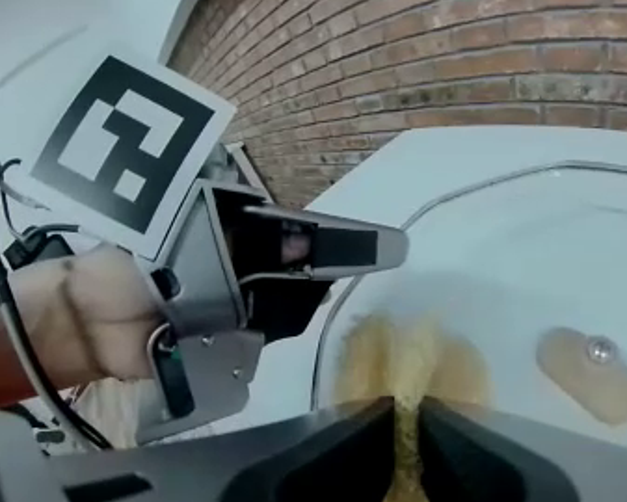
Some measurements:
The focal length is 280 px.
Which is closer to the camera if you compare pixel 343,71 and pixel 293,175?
That's pixel 343,71.

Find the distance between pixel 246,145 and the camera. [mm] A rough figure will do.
That's 1737 millimeters.

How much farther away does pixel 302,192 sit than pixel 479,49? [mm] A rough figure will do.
Something like 1128 millimeters.

